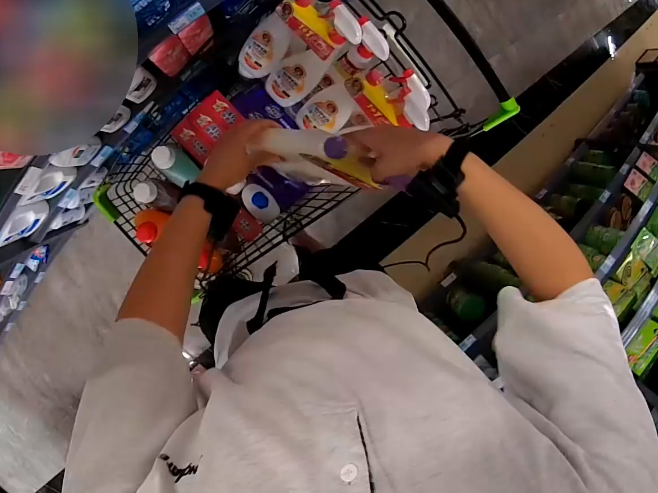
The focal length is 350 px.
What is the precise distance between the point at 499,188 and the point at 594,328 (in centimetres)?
17.8

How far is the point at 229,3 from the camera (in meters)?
0.72

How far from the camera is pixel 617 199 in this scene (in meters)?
1.28

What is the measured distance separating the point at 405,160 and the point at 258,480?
36.4 cm

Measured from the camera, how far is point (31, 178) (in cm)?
55.5

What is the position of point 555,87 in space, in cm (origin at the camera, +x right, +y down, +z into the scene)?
(143.6, -102.6, 168.7)

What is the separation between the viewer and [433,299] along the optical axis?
5.438 feet

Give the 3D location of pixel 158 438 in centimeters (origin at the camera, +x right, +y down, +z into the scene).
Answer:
(-13.2, 14.8, 21.6)

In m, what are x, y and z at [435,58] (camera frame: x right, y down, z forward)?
(0.538, -0.950, 1.510)

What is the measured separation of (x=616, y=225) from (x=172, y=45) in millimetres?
1873

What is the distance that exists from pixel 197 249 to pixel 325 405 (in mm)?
278

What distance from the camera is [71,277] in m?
1.34

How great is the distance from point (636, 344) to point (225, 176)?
1212 millimetres

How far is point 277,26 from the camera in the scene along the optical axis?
59.6 centimetres

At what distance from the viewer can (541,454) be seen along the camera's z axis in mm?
164

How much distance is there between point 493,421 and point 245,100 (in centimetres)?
87.6

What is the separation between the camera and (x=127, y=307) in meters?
0.35

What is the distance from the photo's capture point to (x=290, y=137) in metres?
0.47
